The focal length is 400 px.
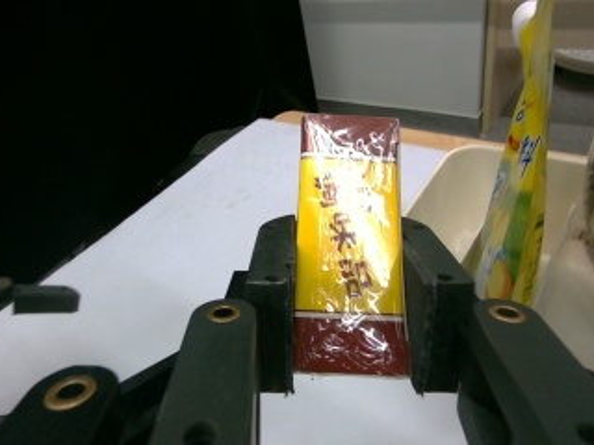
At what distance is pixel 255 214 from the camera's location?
45.9 cm

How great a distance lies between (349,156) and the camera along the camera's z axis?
0.105 meters

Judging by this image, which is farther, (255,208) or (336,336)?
(255,208)

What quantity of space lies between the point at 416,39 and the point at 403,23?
7.3 centimetres

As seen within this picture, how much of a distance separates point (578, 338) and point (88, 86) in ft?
4.569

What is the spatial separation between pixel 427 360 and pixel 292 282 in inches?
1.20

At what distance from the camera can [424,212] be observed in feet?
0.950

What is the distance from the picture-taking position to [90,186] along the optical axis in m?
1.392

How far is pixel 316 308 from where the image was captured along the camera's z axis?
8.9 cm

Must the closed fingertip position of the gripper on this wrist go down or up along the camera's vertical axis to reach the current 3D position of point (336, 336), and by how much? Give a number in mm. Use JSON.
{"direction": "down", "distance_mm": 18}

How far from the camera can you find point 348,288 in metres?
0.090

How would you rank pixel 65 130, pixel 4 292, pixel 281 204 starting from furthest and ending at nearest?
pixel 65 130 → pixel 281 204 → pixel 4 292

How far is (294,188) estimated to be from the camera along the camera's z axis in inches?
18.84

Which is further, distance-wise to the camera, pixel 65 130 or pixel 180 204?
pixel 65 130

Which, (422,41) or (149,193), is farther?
(149,193)

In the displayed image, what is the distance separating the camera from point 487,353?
0.061 m

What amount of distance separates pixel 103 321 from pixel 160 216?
0.153m

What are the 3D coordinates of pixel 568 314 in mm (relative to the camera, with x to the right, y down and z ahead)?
(194, 66, 282)

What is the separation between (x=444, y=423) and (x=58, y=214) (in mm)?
1404

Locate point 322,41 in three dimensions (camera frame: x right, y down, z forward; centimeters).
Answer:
(10.2, -72.8, 161.4)

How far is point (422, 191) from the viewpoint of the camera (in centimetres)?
28.2

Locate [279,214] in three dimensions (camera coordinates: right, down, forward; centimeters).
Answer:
(-1.9, -0.9, 45.0)

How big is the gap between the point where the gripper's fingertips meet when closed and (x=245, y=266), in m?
0.297

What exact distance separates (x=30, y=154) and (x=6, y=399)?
1070 mm

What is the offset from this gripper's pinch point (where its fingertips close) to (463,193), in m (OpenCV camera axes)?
(0.123, -0.030, 0.209)

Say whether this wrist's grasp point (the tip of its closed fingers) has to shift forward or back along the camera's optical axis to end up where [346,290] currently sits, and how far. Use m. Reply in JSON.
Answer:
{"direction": "back", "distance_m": 0.022}

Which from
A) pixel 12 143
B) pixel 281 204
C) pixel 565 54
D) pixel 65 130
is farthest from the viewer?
pixel 565 54
